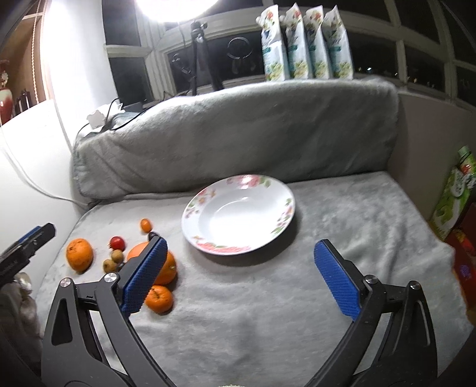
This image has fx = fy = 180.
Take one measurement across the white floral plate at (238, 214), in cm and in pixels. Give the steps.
Physical size: about 17.9 cm
Edges: (182, 230), (294, 199)
Apparent size = sqrt((294 - 182)^2 + (230 - 199)^2) = 116 px
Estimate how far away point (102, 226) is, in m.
0.36
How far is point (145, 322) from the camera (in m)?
0.17
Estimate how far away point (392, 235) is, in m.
0.19
